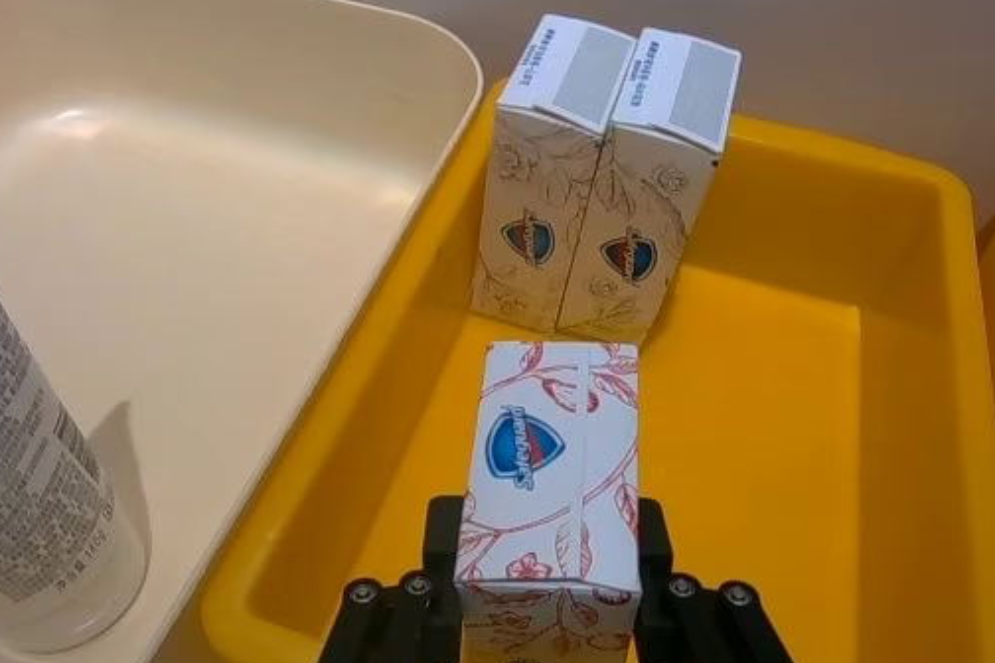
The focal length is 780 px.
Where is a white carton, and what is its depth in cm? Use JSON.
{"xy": [551, 482], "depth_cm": 15.4}
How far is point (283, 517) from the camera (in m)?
0.181
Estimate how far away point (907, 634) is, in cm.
21.1
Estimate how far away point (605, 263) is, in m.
0.276
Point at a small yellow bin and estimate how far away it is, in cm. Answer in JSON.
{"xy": [851, 490], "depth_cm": 27.7}
